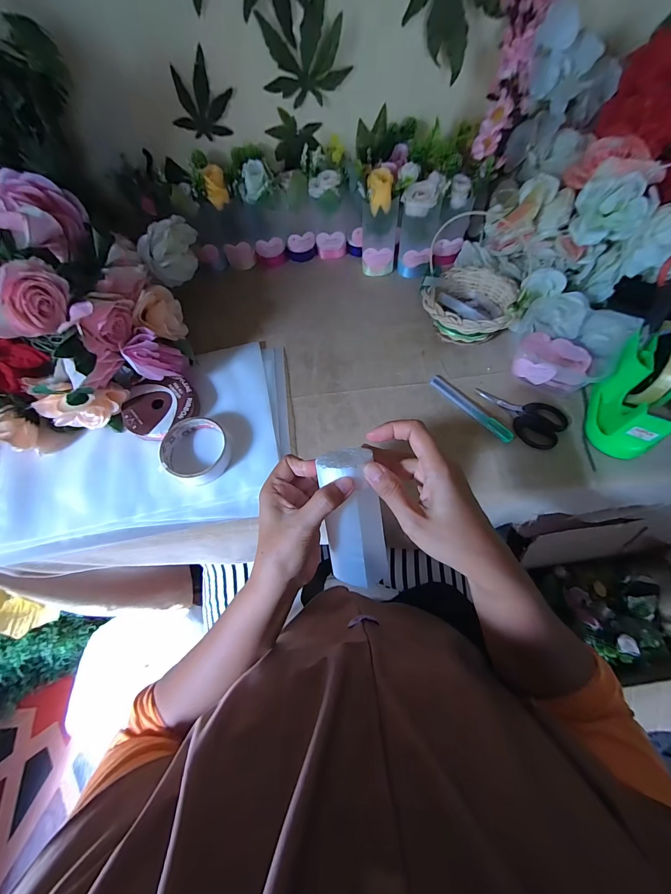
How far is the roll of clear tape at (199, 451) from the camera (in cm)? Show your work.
Edge pixels: (159, 451), (230, 451)
Real size across the line of sight ≈ 8.9 cm
Size in the image = 230 - 159 = 71 px
Focal length ≈ 340 px
Distance = focal length × real size / size in the image = 340 × 8.9 / 71 = 42.6 cm
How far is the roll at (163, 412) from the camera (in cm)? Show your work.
Edge pixels: (121, 409), (198, 408)
Real size across the line of sight ≈ 10.2 cm
Size in the image = √((198 - 121)² + (409 - 408)²) = 77 px
Distance = focal length × real size / size in the image = 340 × 10.2 / 77 = 45.0 cm
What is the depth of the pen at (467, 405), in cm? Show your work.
Edge pixels: (432, 378), (512, 440)
Real size across the line of sight ≈ 13.3 cm
Size in the image = √((512 - 432)² + (440 - 378)²) = 101 px
Distance = focal length × real size / size in the image = 340 × 13.3 / 101 = 44.8 cm
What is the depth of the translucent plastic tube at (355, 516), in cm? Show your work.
Edge pixels: (342, 448), (363, 588)
Real size across the line of sight ≈ 12.3 cm
Size in the image = √((363 - 342)² + (588 - 448)²) = 142 px
Distance = focal length × real size / size in the image = 340 × 12.3 / 142 = 29.5 cm
